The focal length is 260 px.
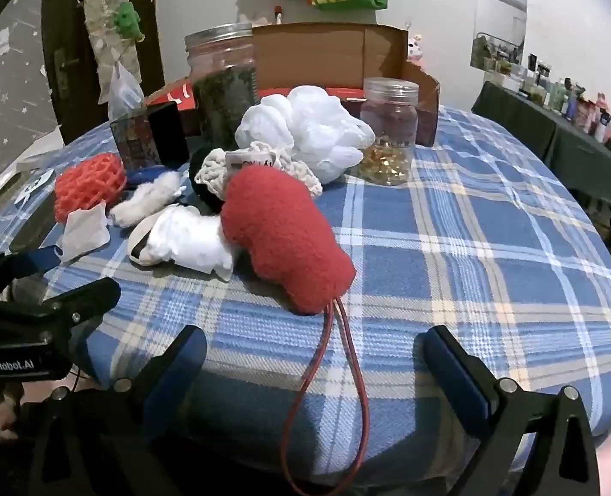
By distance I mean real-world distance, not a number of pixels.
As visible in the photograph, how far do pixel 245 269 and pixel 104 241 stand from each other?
12.0 cm

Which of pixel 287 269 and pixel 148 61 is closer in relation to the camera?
pixel 287 269

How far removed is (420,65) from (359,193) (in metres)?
1.199

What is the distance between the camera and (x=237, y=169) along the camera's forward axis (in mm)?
128

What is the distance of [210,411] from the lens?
0.279 ft

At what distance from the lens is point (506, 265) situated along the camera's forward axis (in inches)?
5.00

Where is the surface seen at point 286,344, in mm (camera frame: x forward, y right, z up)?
(107, -8, -41)

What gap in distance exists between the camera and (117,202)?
0.192m

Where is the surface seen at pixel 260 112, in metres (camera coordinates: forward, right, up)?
(0.148, -0.029, 0.084)

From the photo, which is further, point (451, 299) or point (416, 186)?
point (416, 186)

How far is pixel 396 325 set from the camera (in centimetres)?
11.0

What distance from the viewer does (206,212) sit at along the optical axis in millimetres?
168

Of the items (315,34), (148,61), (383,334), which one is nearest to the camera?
(383,334)

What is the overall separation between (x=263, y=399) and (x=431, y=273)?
0.102 meters

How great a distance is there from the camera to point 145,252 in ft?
0.433

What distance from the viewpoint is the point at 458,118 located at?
0.348m

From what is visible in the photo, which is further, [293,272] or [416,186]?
[416,186]

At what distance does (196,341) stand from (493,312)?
141 mm

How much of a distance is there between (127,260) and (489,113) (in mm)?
1366

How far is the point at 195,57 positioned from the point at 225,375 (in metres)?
0.214

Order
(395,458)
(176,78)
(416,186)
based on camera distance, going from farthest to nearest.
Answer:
1. (176,78)
2. (416,186)
3. (395,458)

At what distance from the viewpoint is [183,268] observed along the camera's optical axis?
139mm

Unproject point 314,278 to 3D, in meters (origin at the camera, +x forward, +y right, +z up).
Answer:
(0.108, 0.004, -0.012)
